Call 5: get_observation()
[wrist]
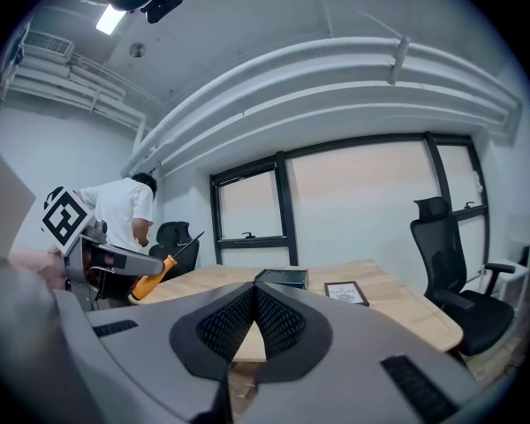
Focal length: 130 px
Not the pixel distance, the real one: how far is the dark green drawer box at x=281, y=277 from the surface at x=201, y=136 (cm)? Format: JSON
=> {"estimate_cm": 141.7}
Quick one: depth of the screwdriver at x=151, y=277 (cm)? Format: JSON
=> {"estimate_cm": 15.1}
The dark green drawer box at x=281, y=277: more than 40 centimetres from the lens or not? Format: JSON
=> {"estimate": true}
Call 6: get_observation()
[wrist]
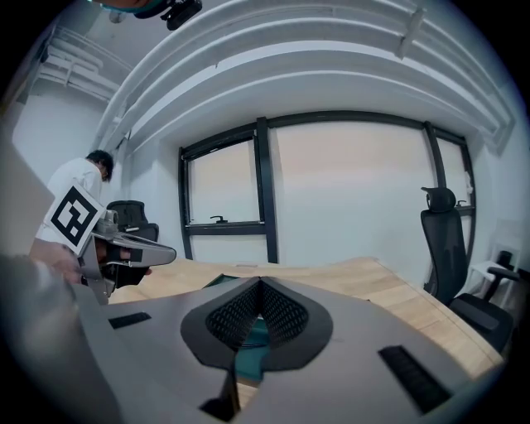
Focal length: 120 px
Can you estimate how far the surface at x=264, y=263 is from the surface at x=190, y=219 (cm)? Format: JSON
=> {"estimate_cm": 92.0}
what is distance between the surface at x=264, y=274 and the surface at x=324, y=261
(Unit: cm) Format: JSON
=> {"estimate_cm": 59.4}
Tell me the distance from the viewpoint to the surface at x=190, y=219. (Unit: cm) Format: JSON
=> {"estimate_cm": 115.3}
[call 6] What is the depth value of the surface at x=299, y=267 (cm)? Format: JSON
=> {"estimate_cm": 56.2}
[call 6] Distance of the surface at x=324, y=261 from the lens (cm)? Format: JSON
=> {"estimate_cm": 88.2}
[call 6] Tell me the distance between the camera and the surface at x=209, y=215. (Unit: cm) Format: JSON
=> {"estimate_cm": 109.9}
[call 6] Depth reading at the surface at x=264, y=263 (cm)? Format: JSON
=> {"estimate_cm": 63.9}
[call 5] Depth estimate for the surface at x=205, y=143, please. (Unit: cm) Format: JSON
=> {"estimate_cm": 124.3}
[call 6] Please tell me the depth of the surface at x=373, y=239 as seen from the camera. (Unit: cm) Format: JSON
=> {"estimate_cm": 77.7}
